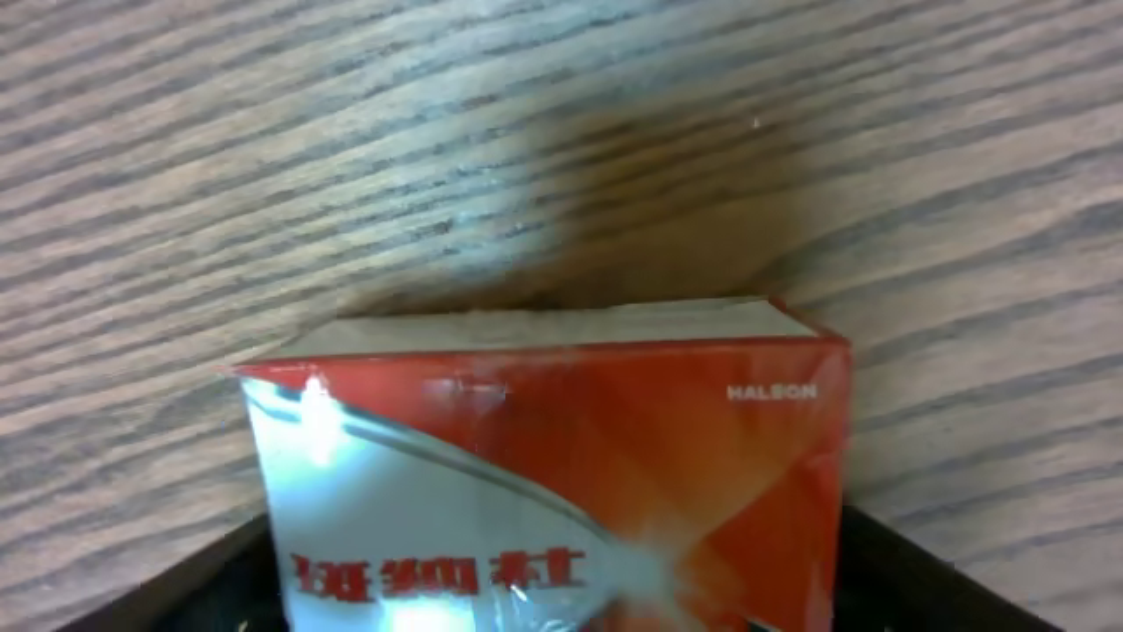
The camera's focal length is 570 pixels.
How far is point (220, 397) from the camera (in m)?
0.100
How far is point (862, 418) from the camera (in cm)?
9.2
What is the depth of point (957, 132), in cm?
8.0
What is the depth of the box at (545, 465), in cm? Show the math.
True span ≈ 6.6 cm
Endpoints: (262, 465), (839, 465)
Span in pixels = 839 − 262 = 577 px
Depth = focal length × true span / span in pixels = 570 × 6.6 / 577 = 6.5 cm
